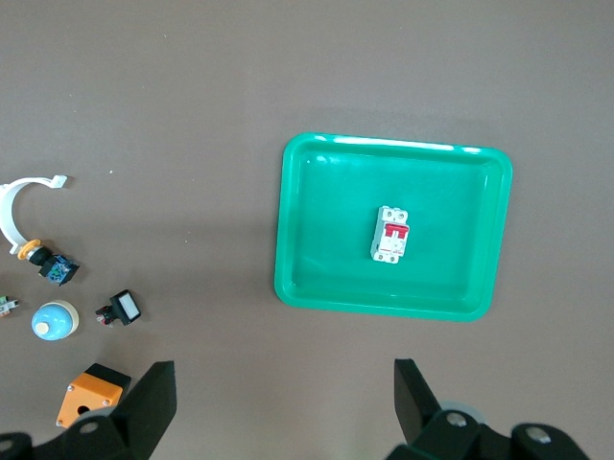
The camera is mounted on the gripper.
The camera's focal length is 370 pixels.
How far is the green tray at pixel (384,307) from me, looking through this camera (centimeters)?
I'd say 56.7 centimeters.
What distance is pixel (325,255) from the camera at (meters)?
0.586 meters.
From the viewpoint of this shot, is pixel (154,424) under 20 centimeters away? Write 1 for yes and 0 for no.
1
